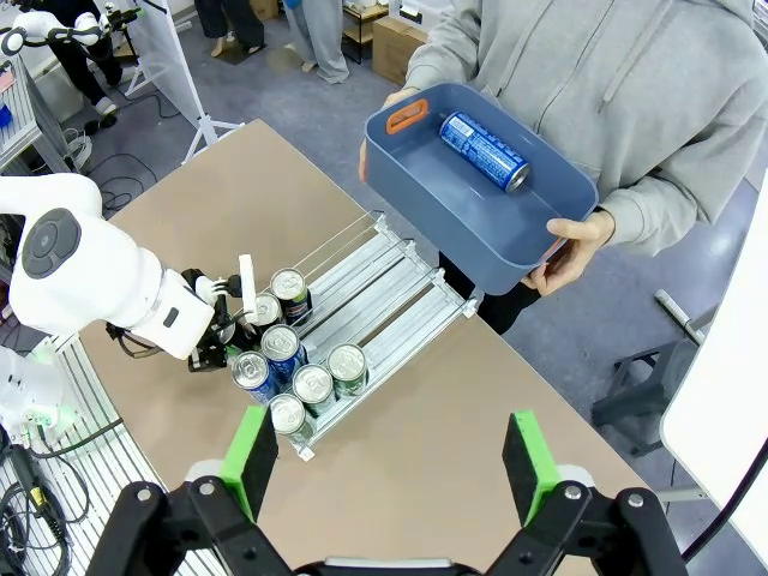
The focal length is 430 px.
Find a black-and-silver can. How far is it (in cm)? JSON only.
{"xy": [313, 383], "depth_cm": 54.4}
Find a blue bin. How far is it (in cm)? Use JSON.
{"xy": [499, 225], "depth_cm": 58.6}
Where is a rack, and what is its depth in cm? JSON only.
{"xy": [379, 299], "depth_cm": 74.2}
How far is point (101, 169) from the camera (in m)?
1.941
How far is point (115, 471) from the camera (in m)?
0.719
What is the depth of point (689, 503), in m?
1.404
